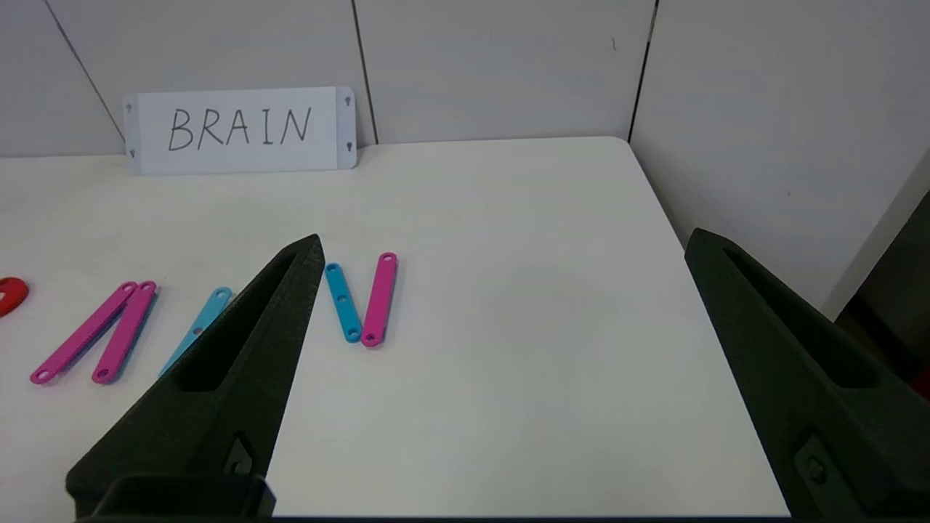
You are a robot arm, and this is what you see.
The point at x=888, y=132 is 16.9 cm above the work surface.
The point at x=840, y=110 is 16.8 cm above the work surface.
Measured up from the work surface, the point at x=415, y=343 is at 0.0 cm.
